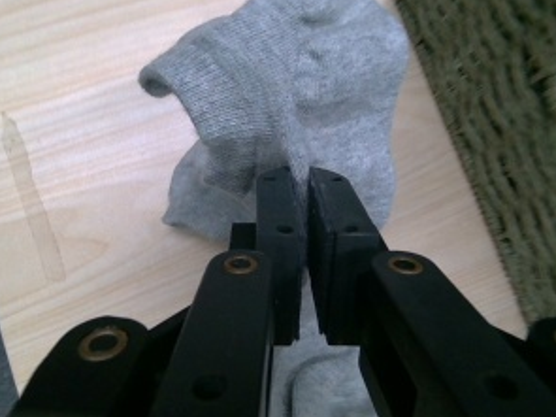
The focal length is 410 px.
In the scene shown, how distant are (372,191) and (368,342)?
72mm

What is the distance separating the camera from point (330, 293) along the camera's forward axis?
0.087 m

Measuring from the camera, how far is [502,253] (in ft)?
0.669

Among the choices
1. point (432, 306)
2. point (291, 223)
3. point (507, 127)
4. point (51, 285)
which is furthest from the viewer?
point (51, 285)

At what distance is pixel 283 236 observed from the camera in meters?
0.084

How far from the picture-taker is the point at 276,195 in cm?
9.9

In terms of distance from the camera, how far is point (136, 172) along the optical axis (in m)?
0.201

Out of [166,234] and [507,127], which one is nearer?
[507,127]

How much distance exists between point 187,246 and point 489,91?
0.152 metres

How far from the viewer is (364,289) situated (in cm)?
8.3

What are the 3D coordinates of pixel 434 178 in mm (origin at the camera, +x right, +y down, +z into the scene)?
(80, -16, 211)

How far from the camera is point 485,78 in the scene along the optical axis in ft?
0.570

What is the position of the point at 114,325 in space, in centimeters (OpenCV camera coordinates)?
(-2.6, 1.8, 6.4)

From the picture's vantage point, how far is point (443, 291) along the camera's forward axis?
6.9cm

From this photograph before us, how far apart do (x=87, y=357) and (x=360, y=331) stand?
0.177ft

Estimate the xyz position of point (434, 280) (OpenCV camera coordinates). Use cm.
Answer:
(2.8, 1.3, 7.3)

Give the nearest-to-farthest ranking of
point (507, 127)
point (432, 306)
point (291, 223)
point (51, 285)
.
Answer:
1. point (432, 306)
2. point (291, 223)
3. point (507, 127)
4. point (51, 285)

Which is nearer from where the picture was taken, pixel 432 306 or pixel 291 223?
pixel 432 306

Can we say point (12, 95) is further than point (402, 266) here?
Yes

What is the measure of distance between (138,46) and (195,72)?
5.25 inches

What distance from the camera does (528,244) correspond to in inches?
7.21

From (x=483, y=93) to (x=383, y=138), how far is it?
2.69 inches

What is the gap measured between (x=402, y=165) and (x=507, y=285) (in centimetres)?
8.0
